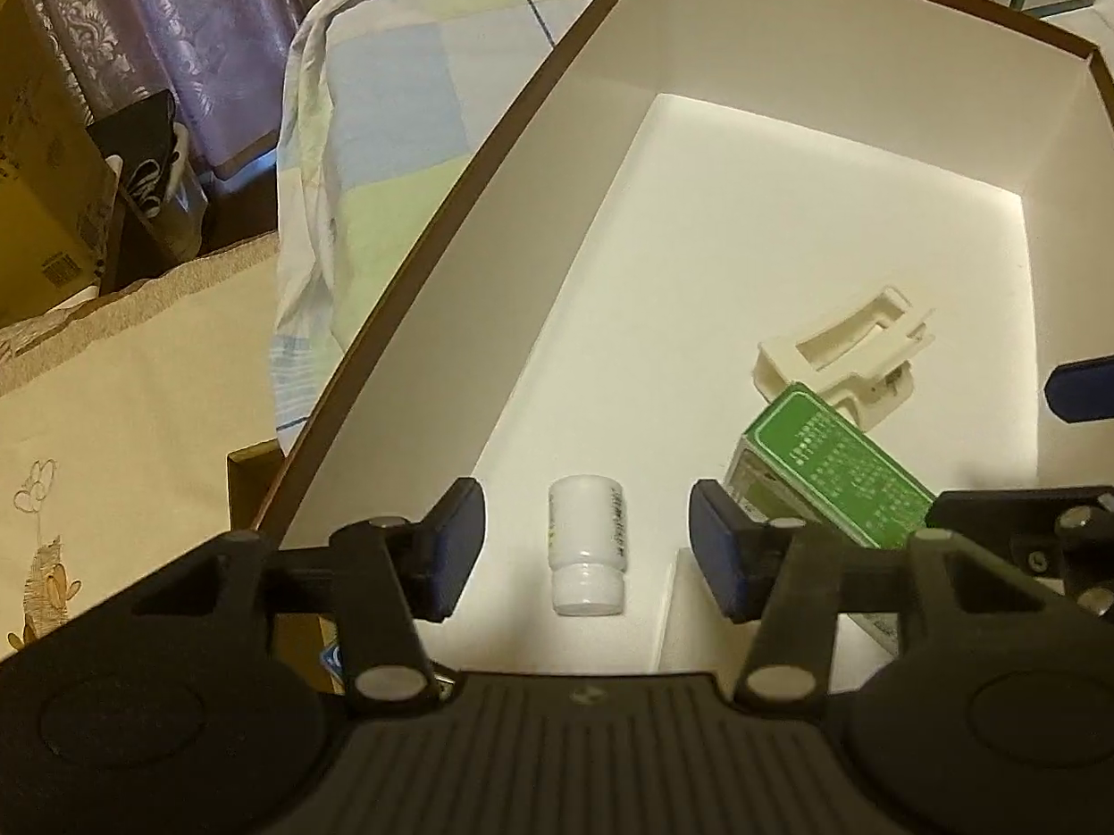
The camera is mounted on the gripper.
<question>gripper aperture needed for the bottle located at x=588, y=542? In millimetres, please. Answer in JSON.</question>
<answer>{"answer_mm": 28}</answer>
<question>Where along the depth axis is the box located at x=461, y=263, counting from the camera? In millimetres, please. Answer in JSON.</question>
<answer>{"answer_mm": 201}</answer>
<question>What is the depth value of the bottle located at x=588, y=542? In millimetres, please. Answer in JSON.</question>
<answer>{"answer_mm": 223}</answer>
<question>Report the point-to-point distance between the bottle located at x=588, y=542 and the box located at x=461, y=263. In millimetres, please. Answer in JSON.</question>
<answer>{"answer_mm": 104}</answer>
